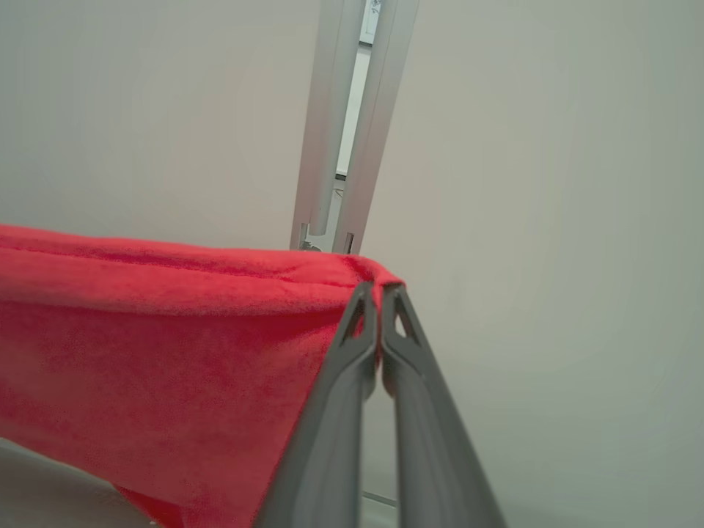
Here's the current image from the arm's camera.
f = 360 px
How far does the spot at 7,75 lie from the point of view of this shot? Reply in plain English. The camera is separated from the spot at 7,75 by 37.6 cm.
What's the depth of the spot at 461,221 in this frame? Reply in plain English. From the viewpoint of this photo, the spot at 461,221 is 38.8 cm away.
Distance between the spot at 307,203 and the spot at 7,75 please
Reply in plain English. The segment joining the spot at 307,203 and the spot at 7,75 has a length of 34.6 cm.
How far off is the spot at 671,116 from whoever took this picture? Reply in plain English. The spot at 671,116 sits 31.7 cm from the camera.
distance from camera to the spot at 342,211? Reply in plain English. Measured from the camera, the spot at 342,211 is 40.2 cm away.
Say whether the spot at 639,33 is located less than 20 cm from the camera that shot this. no
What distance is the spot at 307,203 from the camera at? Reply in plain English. The scene depth at the spot at 307,203 is 40.3 cm.
